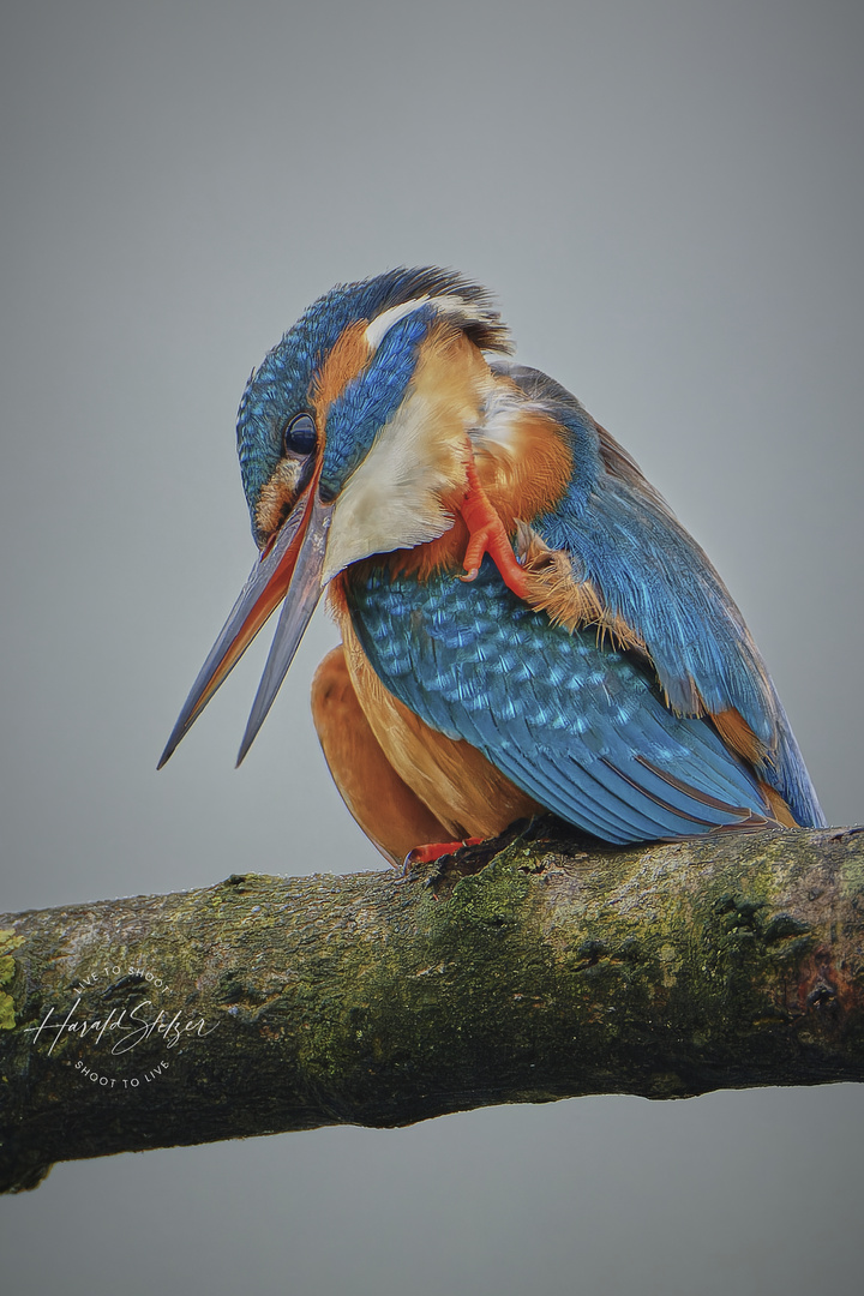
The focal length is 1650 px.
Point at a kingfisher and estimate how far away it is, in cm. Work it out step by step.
Pixel: (486, 594)
Opposite edges: (274, 351), (703, 832)
Size in pixels = √((703 - 274)² + (832 - 351)²) = 645 px
Physical size ≈ 8.0 cm
Distance from the camera = focal length × physical size / size in pixels = 1650 × 8.0 / 645 = 20.5 cm
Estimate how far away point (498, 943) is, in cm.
17.9
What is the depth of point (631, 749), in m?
0.193
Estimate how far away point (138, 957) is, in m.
0.197
